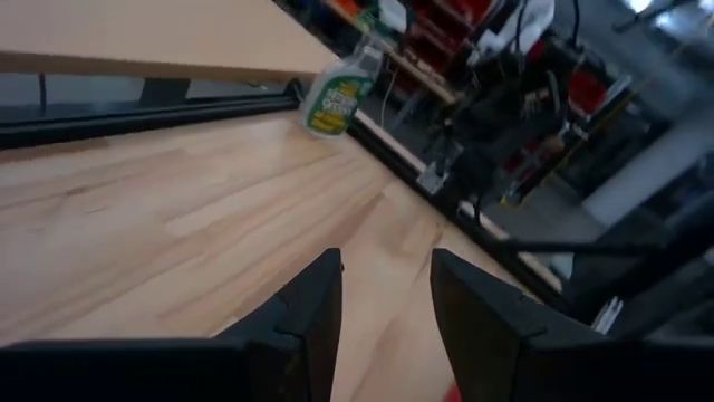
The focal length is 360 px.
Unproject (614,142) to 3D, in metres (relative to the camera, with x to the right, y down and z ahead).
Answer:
(3.141, -0.765, 4.414)

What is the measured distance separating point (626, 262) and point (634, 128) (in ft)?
15.216

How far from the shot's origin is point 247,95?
65.4cm

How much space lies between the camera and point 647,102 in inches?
162.90

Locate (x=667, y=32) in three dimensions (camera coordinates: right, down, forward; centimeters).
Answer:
(336.8, -187.3, 391.1)

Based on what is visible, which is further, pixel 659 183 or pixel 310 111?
pixel 659 183

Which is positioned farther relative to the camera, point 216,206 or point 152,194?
point 216,206

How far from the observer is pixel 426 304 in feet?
1.729

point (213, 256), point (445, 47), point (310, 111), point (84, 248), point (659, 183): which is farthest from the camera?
point (659, 183)

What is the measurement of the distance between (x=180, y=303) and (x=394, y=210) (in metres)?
0.435

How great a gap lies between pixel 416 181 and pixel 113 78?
0.577 metres

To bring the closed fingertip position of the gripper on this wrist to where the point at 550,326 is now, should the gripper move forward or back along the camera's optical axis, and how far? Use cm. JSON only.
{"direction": "back", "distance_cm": 4.7}

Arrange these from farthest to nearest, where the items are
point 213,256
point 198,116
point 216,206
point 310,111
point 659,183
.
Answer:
point 659,183, point 310,111, point 198,116, point 216,206, point 213,256

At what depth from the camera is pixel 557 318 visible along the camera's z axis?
66 mm

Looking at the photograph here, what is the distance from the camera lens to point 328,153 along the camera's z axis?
2.312ft

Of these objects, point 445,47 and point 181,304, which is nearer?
point 181,304

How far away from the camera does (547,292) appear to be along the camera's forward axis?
79.1 centimetres

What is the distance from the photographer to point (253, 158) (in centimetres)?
54.8

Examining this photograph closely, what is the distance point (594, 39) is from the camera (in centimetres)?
418.7

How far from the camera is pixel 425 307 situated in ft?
1.700

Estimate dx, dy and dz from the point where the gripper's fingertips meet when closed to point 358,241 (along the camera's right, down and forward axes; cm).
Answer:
(-1.2, 3.7, 43.6)

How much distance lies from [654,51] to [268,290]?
527.5cm

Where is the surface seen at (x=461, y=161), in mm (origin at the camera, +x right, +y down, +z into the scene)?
(212, -90, 753)

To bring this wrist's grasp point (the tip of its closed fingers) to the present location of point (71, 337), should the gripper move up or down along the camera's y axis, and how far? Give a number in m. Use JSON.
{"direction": "down", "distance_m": 0.077}

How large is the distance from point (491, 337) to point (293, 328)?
0.038 meters

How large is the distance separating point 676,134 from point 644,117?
387 mm

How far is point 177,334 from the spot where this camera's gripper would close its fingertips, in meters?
0.266
